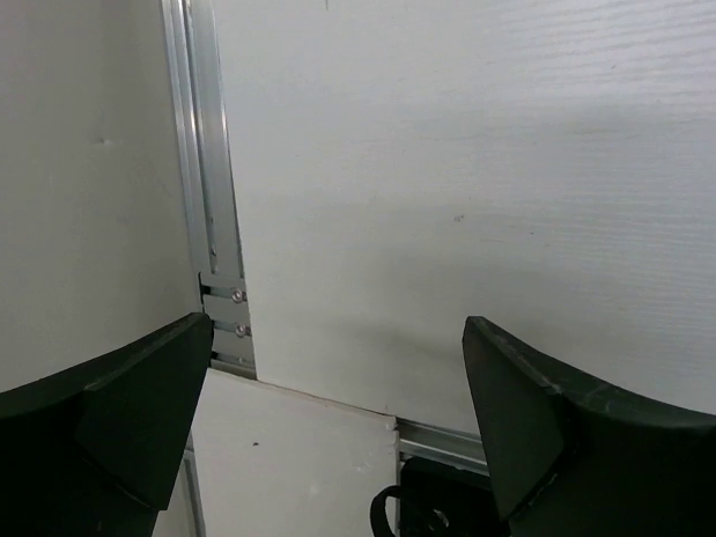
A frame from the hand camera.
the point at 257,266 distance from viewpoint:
12.4 in
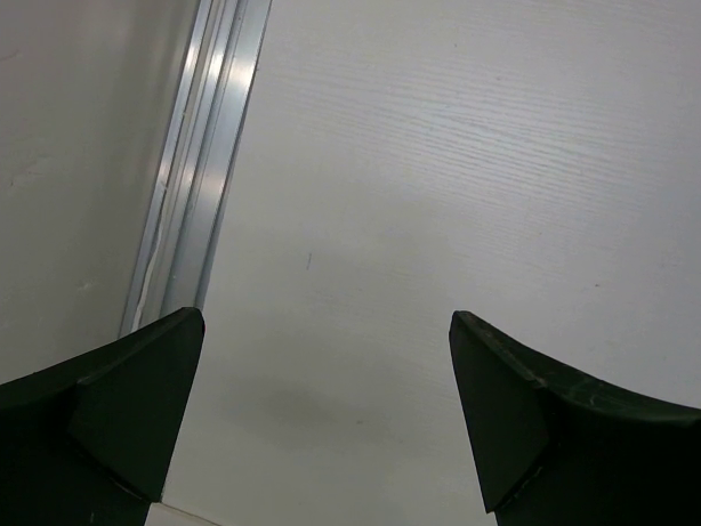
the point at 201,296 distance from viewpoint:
15.2 in
